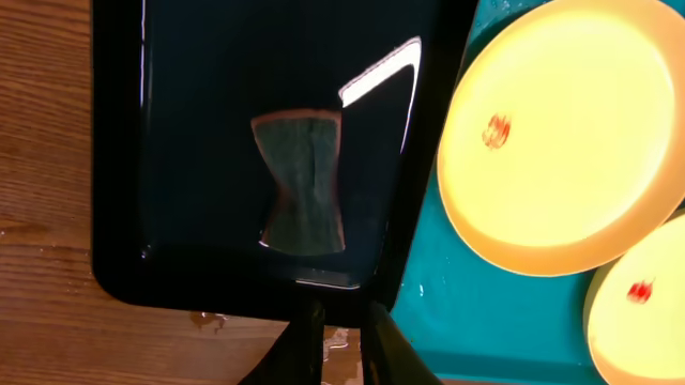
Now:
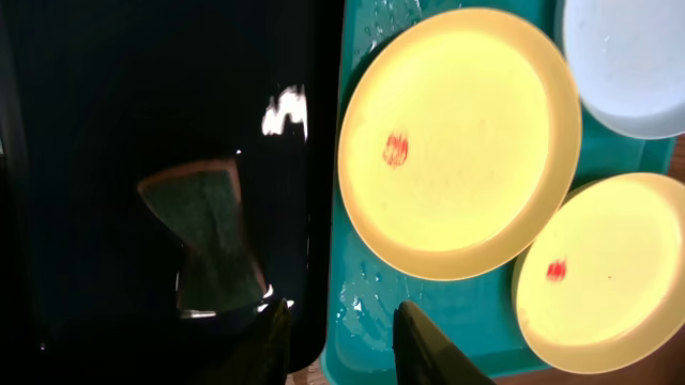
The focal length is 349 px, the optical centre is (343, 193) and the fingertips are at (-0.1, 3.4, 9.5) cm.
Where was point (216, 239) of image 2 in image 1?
[312, 186]
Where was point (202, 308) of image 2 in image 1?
[286, 248]
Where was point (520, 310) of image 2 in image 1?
[590, 324]
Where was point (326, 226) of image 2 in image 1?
[418, 193]
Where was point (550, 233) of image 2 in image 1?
[644, 250]
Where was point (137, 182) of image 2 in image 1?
[251, 117]
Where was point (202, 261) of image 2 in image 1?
[296, 204]
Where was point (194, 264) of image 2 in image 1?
[286, 205]
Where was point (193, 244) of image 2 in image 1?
[287, 186]
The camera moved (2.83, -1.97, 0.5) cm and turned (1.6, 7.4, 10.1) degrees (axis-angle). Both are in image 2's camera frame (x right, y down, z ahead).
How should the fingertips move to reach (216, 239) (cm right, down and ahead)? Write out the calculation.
Match in image 1: (312, 186)
Lens distortion: small
With the camera's turn undone = (312, 186) rotated by (-1.6, -7.4, -10.1) degrees = (266, 205)
Parallax in x = 266 - 216 = 50 px
Pixels from centre = 266 - 343 = -77 px
Depth = (focal length * move right - pixels from centre * move ahead) / parallax = (349 * 2.83 - (-77) * 0.5) / 50 = (987.67 - (-38.5)) / 50 = 1026.17 / 50 = 20.5 cm
Right of the camera = (x - centre x) * depth / focal length = (216 - 343) * 20.5 / 349 = -7.5 cm
Down from the camera = (y - centre y) * depth / focal length = (239 - 193) * 20.5 / 349 = 2.7 cm
Offset = (right, down, depth) - fingertips = (-7.5, 2.7, 20.5) - (-0.1, 3.4, 9.5) = (-7.4, -0.7, 11.0) cm
Would the fingertips close on that exact spot? no
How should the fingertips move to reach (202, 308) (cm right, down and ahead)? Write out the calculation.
Match in image 1: (286, 248)
Lens distortion: small
With the camera's turn undone = (286, 248) rotated by (-1.6, -7.4, -10.1) degrees = (250, 273)
Parallax in x = 250 - 202 = 48 px
Pixels from centre = 250 - 343 = -93 px
Depth = (focal length * move right - pixels from centre * move ahead) / parallax = (349 * 2.83 - (-93) * 0.5) / 48 = (987.67 - (-46.5)) / 48 = 1034.17 / 48 = 21.5 cm
Right of the camera = (x - centre x) * depth / focal length = (202 - 343) * 21.5 / 349 = -8.7 cm
Down from the camera = (y - centre y) * depth / focal length = (308 - 193) * 21.5 / 349 = 7.1 cm
Offset = (right, down, depth) - fingertips = (-8.7, 7.1, 21.5) - (-0.1, 3.4, 9.5) = (-8.6, 3.7, 12.0) cm
Would the fingertips close on that exact spot? no
